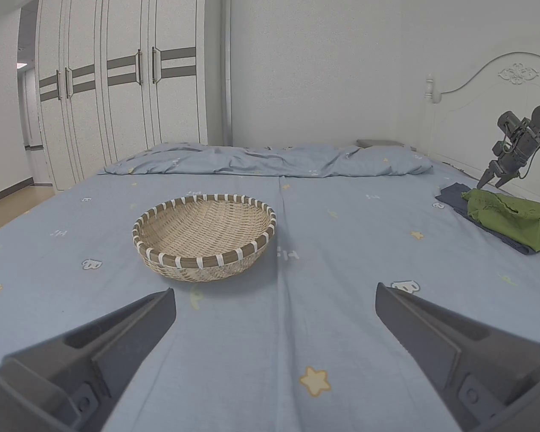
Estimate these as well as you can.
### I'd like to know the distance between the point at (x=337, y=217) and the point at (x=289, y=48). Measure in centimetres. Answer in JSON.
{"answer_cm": 165.9}

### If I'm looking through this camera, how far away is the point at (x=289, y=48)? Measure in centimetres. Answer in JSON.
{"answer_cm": 150.1}

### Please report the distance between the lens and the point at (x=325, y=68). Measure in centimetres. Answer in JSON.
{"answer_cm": 157.5}

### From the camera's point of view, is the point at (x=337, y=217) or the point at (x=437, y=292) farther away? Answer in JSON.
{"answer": "point at (x=337, y=217)"}

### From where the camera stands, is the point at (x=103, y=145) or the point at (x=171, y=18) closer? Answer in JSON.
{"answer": "point at (x=171, y=18)"}

